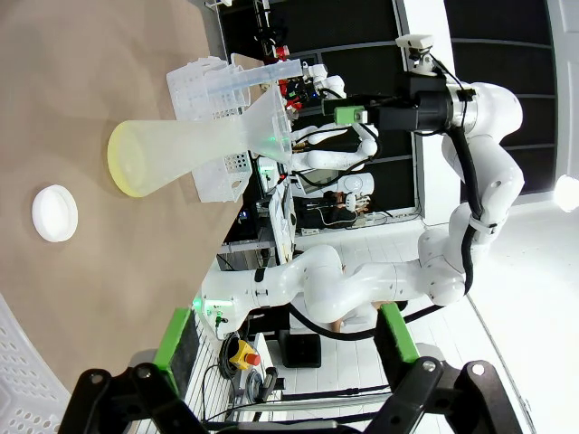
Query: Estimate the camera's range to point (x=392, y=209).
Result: 5.03 m
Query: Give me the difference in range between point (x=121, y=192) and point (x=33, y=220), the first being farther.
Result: 0.15 m
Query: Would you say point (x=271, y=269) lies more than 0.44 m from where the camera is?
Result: Yes
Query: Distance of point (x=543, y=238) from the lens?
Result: 3.63 m
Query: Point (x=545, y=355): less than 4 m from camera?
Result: Yes
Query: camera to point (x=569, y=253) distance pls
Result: 3.20 m
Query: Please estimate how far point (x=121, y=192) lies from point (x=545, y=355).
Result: 3.41 m
